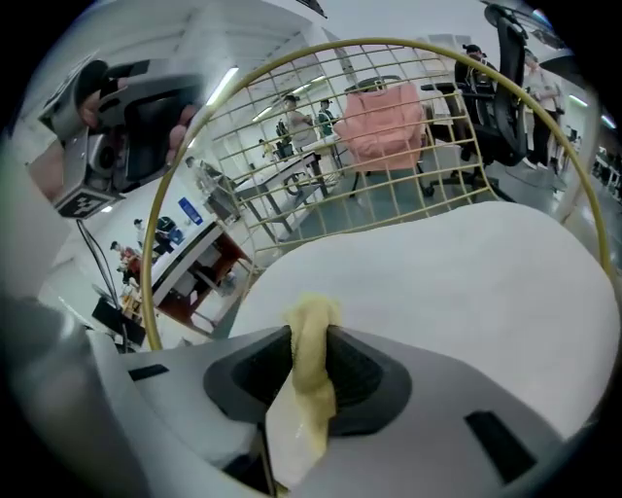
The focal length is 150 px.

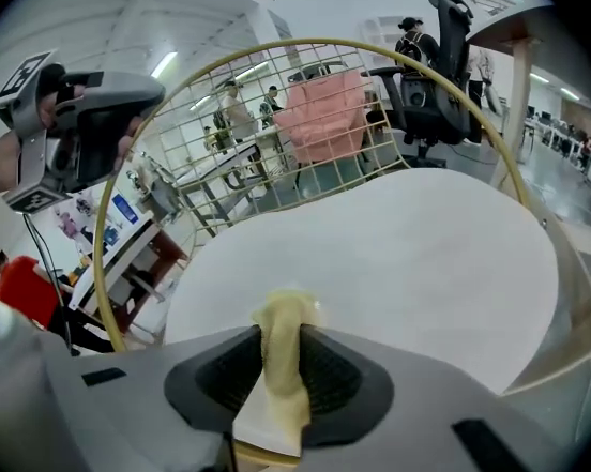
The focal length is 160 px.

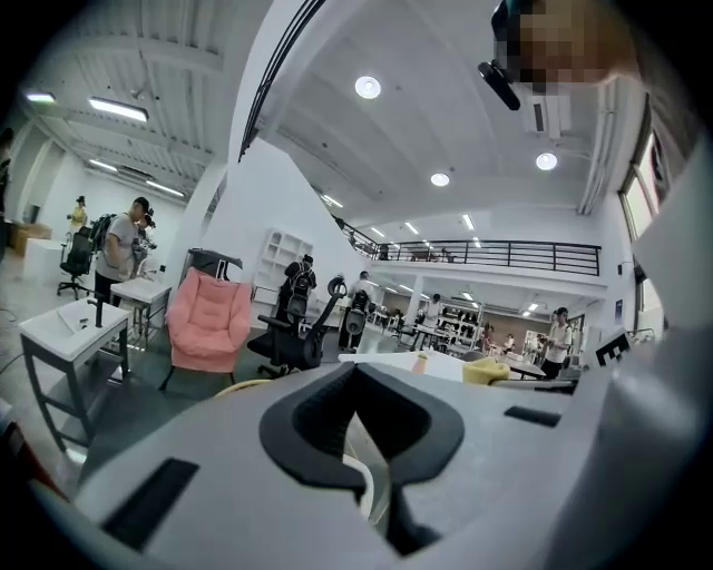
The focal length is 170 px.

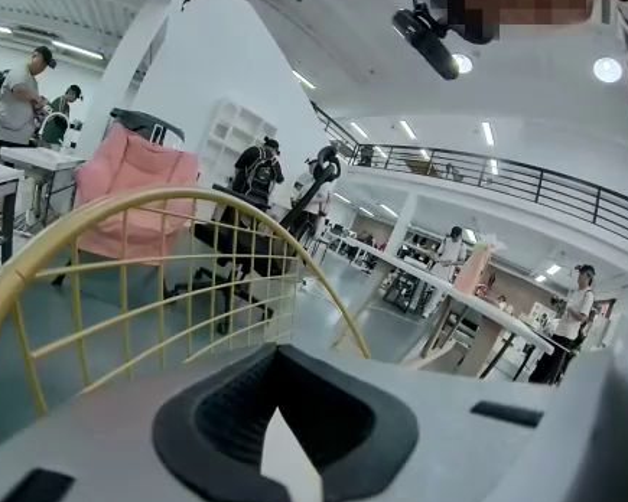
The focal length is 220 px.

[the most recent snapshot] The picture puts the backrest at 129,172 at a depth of 99.1 cm.
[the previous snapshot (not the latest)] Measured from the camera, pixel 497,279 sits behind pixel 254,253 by 83.6 cm.
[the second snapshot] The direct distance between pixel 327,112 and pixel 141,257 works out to 182.8 cm.
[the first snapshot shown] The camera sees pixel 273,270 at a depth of 19.3 cm.
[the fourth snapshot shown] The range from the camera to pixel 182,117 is 233.4 cm.
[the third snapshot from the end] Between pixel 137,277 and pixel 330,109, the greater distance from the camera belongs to pixel 330,109.
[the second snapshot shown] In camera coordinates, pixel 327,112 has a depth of 120.3 cm.
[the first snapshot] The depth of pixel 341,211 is 122.7 cm.
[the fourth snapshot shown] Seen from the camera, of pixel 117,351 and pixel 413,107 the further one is pixel 413,107.
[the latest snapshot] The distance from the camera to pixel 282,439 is 26.5 cm.
